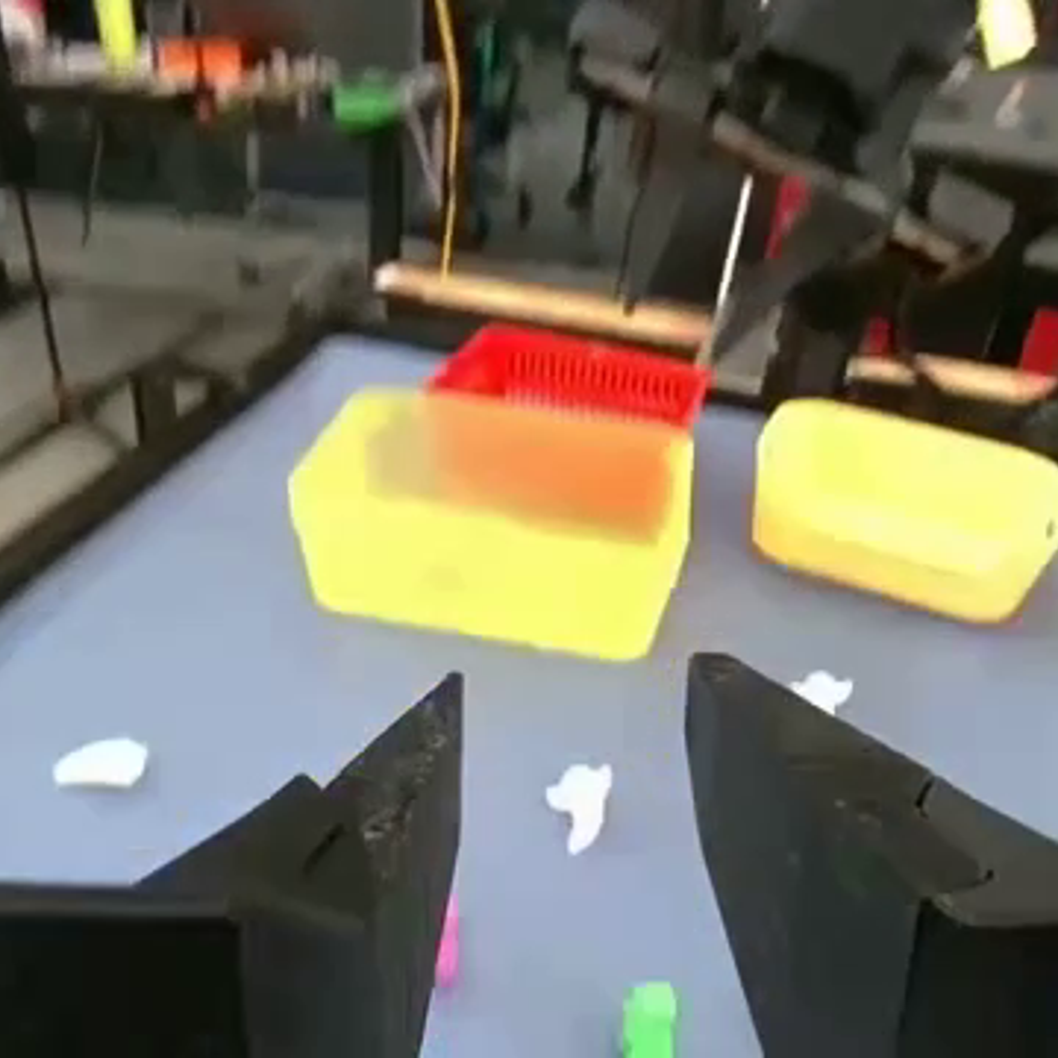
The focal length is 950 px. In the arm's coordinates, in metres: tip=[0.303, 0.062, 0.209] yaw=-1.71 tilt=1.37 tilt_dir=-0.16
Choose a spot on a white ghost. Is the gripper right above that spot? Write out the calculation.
White ghost: at (577, 800)
Going straight down, the gripper lands: below the image
Gap right in the image ~ 0.050 m
Gap up in the image ~ 0.178 m
Image right, in the arm's axes = (cos(yaw), sin(yaw)) = (cos(-1.71), sin(-1.71)) = (-0.139, -0.990)
Image up, in the arm's axes = (-sin(yaw), cos(yaw)) = (0.990, -0.139)
Move = gap right * image right + gap up * image up = 0.050 * (-0.139, -0.990) + 0.178 * (0.990, -0.139) = (0.169, -0.074) m
New position = tip + move = (0.303, 0.062) + (0.169, -0.074) = (0.472, -0.012) m
Length of the move = sqrt(0.169**2 + (-0.074)**2) = 0.184 m
Lined up (within 0.02 m)? 0.184 >= 0.02, so no
